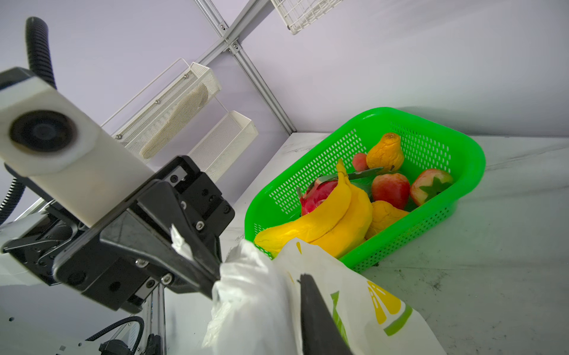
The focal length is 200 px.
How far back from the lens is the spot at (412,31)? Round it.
33 centimetres

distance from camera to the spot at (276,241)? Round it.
31 centimetres

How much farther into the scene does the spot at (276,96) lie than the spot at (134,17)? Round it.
22 centimetres

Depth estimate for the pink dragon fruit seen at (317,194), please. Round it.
37 centimetres

